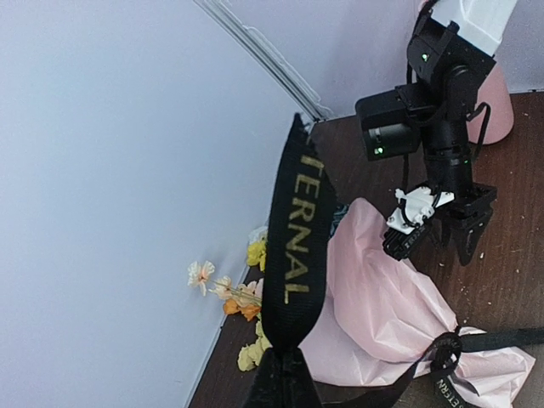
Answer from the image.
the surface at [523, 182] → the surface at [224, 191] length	63.8cm
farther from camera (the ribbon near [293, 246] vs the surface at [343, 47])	the surface at [343, 47]
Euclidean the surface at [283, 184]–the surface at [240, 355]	55.2cm
